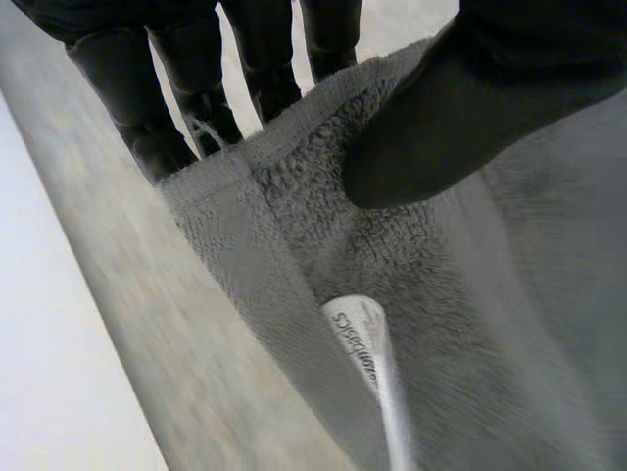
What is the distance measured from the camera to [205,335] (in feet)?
1.84

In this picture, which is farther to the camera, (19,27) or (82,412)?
(19,27)

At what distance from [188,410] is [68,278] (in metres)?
0.28

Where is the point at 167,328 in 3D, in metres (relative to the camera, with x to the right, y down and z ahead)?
(-0.219, 0.133, 0.569)

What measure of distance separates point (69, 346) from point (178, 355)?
0.511ft

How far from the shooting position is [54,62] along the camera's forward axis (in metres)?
0.72

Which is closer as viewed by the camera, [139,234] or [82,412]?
[82,412]

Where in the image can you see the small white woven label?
(367, 343)

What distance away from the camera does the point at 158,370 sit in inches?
21.79

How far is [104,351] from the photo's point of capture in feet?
1.81

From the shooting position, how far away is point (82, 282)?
59.0cm

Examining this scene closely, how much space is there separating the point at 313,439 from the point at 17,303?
472 millimetres

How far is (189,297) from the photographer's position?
578 millimetres

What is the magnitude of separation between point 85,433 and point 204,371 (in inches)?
6.60

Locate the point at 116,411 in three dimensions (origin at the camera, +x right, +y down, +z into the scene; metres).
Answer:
(-0.271, 0.236, 0.520)

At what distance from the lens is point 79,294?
0.58 metres

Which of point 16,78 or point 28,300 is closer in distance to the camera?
point 28,300

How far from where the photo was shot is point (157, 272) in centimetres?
59.5
